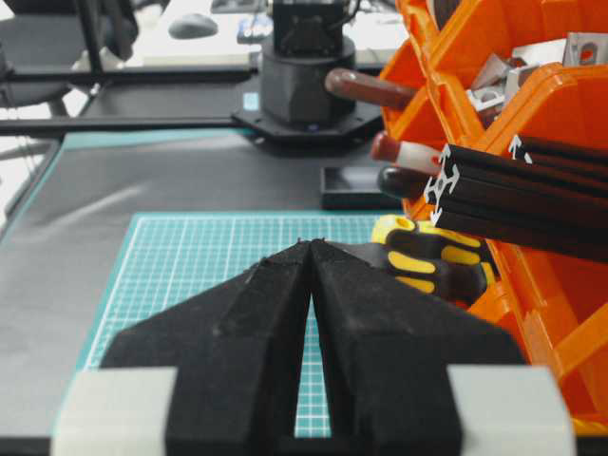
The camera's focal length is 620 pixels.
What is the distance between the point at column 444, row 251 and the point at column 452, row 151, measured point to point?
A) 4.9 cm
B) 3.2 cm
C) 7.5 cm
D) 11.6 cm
D

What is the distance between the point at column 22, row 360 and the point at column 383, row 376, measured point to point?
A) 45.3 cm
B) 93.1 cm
A

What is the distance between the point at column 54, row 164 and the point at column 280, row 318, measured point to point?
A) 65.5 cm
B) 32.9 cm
A

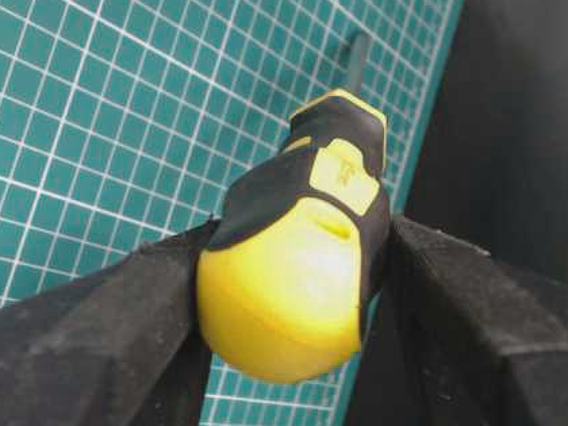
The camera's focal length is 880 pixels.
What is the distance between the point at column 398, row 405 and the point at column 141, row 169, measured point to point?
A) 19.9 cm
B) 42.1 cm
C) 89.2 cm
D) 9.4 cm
A

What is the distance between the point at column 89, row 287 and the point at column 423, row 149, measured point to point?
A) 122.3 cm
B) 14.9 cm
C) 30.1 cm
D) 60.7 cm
C

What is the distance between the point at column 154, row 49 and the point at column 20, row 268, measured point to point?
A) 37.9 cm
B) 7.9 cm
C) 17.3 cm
B

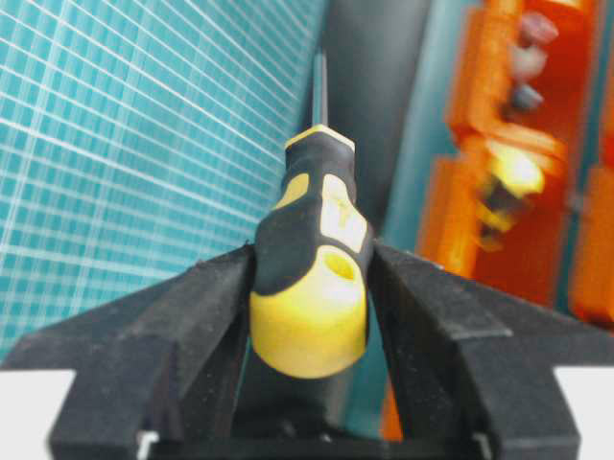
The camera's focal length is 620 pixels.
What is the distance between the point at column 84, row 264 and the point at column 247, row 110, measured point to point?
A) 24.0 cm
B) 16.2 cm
B

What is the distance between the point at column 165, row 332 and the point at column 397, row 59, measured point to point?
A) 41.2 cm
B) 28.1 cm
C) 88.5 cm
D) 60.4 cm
D

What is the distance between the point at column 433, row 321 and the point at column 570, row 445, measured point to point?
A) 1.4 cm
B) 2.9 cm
B

